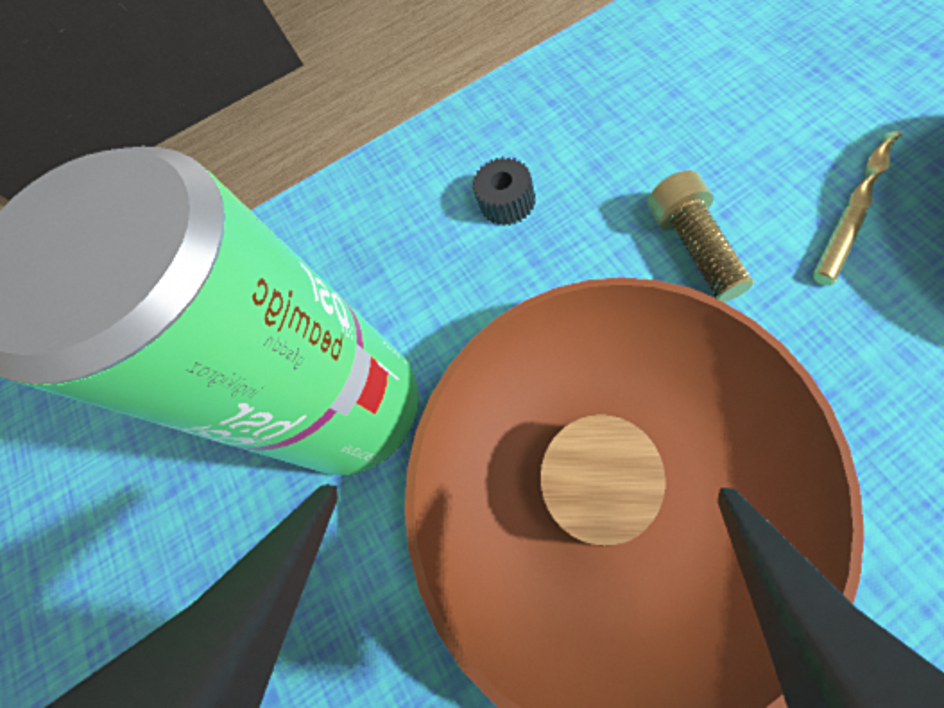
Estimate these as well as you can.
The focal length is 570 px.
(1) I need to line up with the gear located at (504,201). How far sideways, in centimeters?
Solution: The off-center distance of the gear located at (504,201) from the gripper centerline is 1.2 centimeters left.
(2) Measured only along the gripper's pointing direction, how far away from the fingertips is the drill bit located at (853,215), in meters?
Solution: Along where the gripper points, the separation between its tips and the drill bit located at (853,215) is 0.128 meters.
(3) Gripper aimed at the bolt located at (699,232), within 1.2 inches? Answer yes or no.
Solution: no
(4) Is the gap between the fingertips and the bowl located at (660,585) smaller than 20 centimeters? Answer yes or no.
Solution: yes
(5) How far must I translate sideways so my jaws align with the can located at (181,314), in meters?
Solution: The left-right offset of the can located at (181,314) with respect to the end effector is 0.064 meters left.
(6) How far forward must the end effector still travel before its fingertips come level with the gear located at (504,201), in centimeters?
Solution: To be level with the gear located at (504,201), the gripper must still advance 14.5 centimeters.
